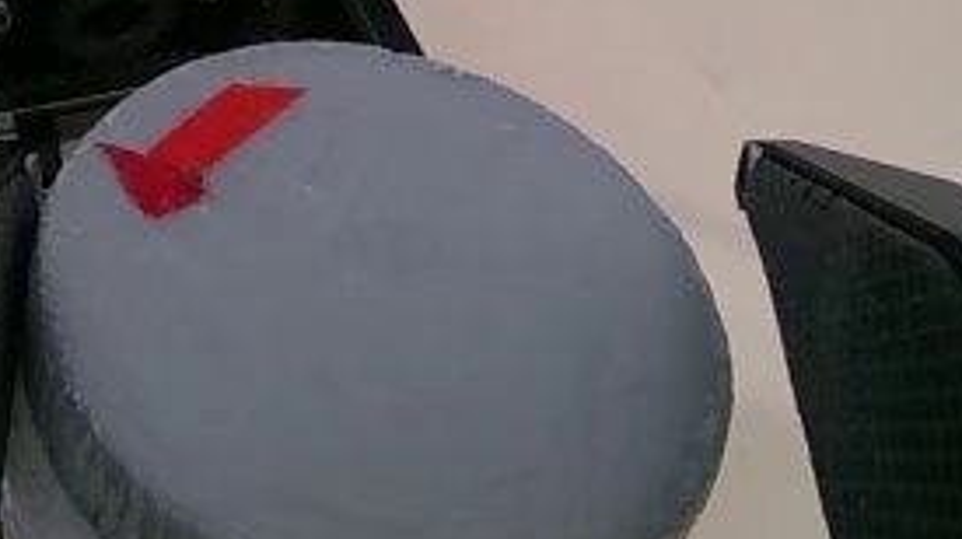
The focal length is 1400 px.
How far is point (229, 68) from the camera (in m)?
0.110
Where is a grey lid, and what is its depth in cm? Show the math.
Location: (386, 404)
Edge pixels: (38, 283), (720, 454)
Size in pixels = sqrt((720 - 38)**2 + (454 - 283)**2) = 703 px
Physical size ~ 4.2 cm
Depth = focal length * physical size / size in pixels = 1400 * 4.2 / 703 = 8.4 cm
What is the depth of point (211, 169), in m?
0.094
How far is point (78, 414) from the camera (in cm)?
8.0
